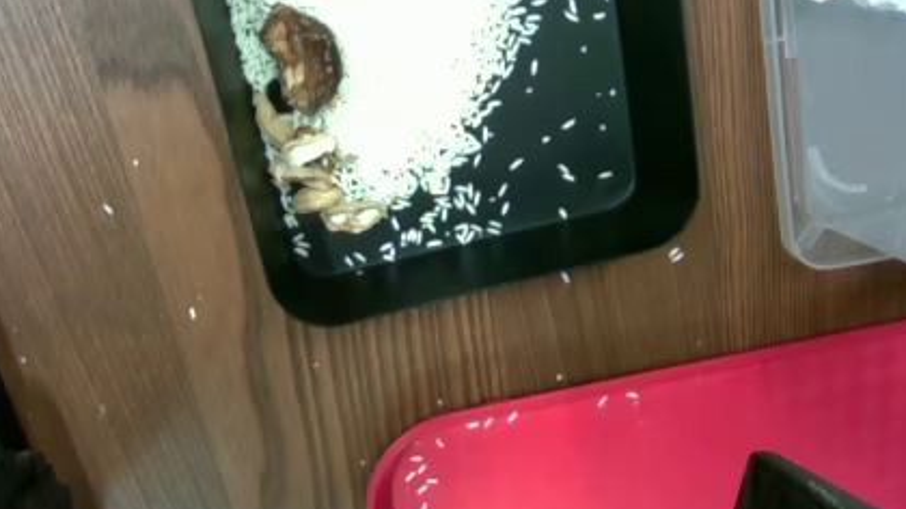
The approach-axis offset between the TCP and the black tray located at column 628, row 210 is 24 cm.
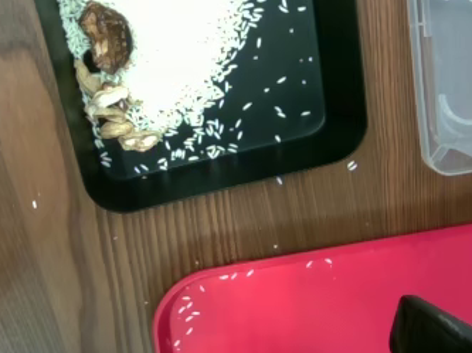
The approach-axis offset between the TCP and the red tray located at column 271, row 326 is 21 cm.
